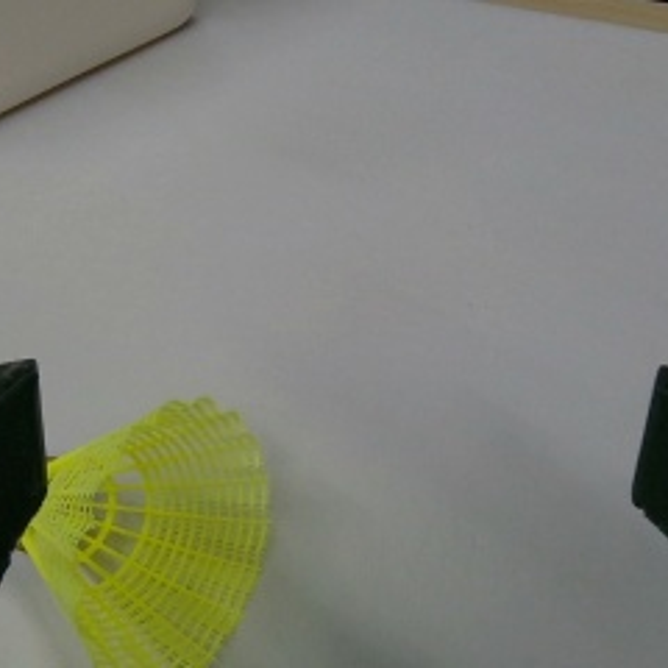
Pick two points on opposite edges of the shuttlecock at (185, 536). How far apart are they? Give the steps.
Actual size ~ 6.3 cm
Opposite edges: (58, 598), (268, 496)
Apparent size = sqrt((268 - 58)**2 + (598 - 496)**2) = 233 px
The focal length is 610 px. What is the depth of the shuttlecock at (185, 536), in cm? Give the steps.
Distance = focal length * actual size / apparent size = 610 * 6.3 / 233 = 16.5 cm
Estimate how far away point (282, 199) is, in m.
0.276
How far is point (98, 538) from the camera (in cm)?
17.2
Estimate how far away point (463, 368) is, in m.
0.197
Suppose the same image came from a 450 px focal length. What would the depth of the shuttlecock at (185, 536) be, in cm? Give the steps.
Distance = focal length * actual size / apparent size = 450 * 6.3 / 233 = 12.2 cm
